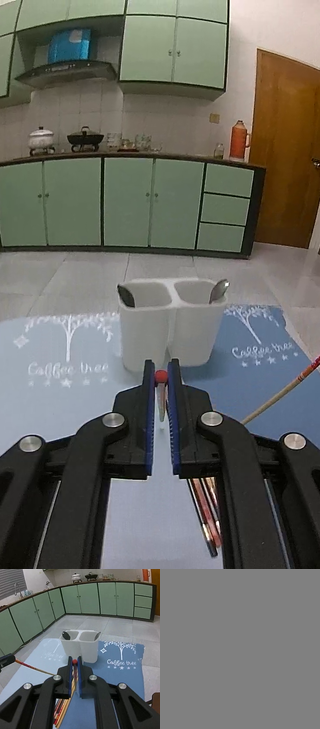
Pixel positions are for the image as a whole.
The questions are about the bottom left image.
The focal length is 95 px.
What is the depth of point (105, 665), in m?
0.38
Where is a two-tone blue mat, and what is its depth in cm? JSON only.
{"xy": [121, 674], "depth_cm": 31.9}
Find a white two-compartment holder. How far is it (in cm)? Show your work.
Location: (81, 648)
Opposite edges: (61, 643), (97, 647)
Size in pixels = √((97 − 61)² + (647 − 643)²) = 36 px
Actual size ≈ 14.4 cm
Depth = focal length × actual size ÷ size in pixels = 95 × 14.4 ÷ 36 = 38.0 cm
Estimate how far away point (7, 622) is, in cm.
122.3
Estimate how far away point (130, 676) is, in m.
0.30
